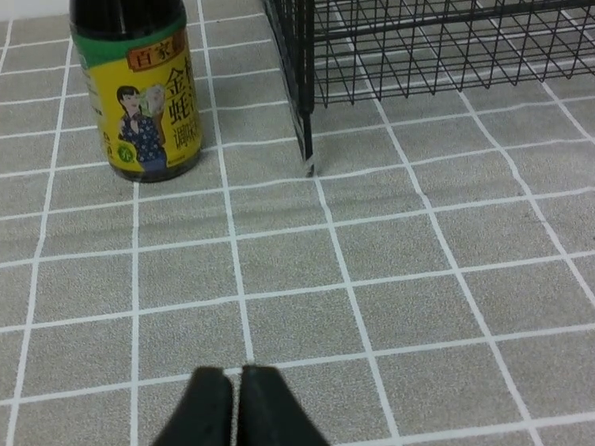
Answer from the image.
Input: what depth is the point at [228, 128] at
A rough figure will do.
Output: Approximately 17in.
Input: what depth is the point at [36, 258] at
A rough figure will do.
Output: Approximately 13in.
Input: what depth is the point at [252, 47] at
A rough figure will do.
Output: Approximately 20in.
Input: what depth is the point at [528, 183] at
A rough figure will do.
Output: Approximately 15in.
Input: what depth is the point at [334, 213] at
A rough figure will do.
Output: Approximately 14in.
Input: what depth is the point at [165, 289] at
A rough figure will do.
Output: Approximately 13in.
